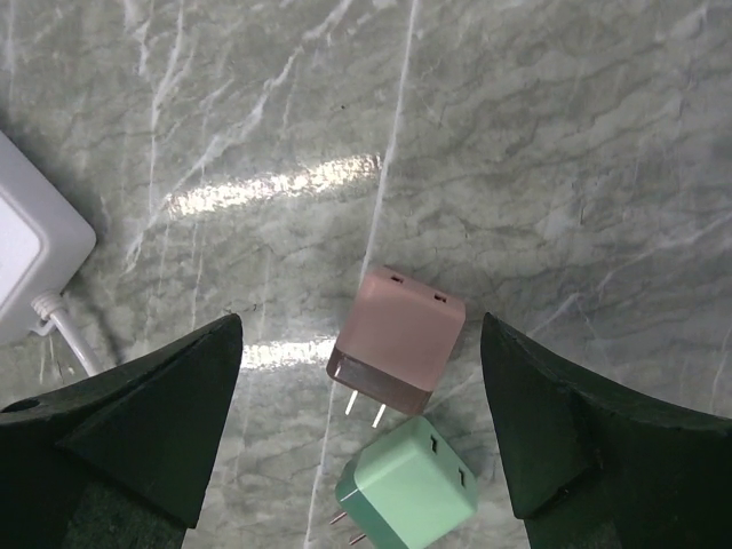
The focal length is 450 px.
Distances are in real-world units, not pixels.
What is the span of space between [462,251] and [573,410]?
0.352ft

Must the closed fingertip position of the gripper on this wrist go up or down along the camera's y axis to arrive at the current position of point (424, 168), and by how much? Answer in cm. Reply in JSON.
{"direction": "up", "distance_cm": 5.9}

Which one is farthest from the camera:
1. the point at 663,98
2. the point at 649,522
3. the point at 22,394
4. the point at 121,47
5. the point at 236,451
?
the point at 22,394

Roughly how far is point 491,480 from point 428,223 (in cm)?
11.5

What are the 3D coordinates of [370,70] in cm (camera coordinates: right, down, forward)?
(-0.2, -7.9, 17.5)

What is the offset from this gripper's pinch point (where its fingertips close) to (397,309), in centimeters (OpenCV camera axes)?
(1.4, -0.5, 1.6)

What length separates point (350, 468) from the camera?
0.629 ft

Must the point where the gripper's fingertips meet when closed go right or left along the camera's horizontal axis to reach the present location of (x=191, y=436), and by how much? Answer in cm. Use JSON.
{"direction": "left", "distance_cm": 4.0}

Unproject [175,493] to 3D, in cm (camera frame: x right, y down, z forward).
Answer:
(-4.6, 5.1, 10.3)

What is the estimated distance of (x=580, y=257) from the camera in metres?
0.171

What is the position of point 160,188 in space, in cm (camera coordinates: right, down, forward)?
(-9.7, -3.8, 20.3)

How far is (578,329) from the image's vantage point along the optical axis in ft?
0.578

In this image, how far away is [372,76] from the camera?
17.5cm

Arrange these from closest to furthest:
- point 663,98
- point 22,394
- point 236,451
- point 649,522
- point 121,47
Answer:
1. point 649,522
2. point 663,98
3. point 121,47
4. point 236,451
5. point 22,394

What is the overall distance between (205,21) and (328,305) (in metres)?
0.130

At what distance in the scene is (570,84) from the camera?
16.2 centimetres

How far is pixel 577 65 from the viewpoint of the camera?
16.0 cm

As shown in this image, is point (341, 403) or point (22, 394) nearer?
point (341, 403)

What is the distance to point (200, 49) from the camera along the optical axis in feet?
0.615

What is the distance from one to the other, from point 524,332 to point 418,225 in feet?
0.199

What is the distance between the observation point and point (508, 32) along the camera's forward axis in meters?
0.163

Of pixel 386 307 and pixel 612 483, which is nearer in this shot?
pixel 612 483

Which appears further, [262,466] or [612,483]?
[262,466]

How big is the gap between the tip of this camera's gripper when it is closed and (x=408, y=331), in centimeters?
2.4

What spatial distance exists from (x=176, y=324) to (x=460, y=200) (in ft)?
0.470

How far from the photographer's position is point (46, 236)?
7.38 inches

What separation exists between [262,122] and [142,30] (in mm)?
67
